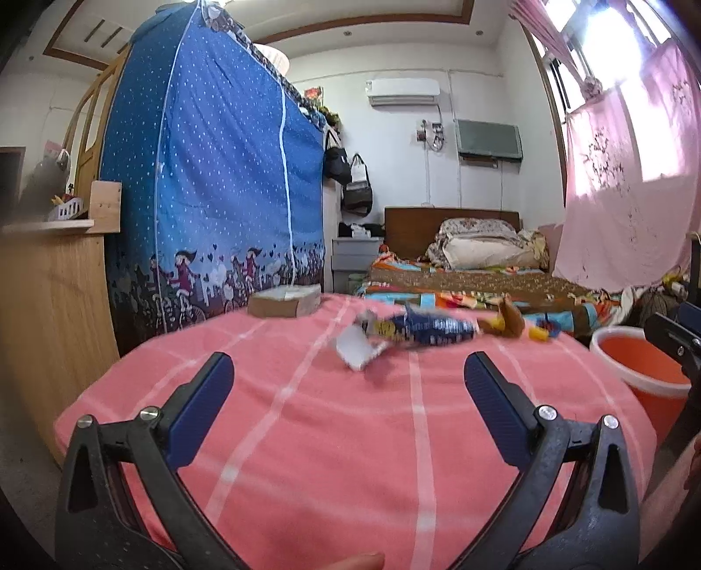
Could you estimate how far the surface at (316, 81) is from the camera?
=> 8.7 feet
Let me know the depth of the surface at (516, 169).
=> 7.5 feet
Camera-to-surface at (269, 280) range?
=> 3.8 feet
